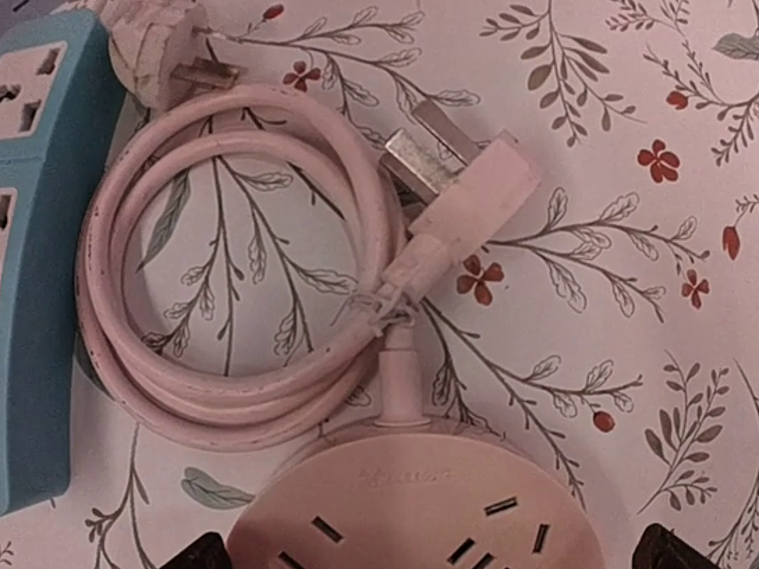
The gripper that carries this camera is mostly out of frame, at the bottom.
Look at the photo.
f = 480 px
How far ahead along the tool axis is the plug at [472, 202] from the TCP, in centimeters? 4.2
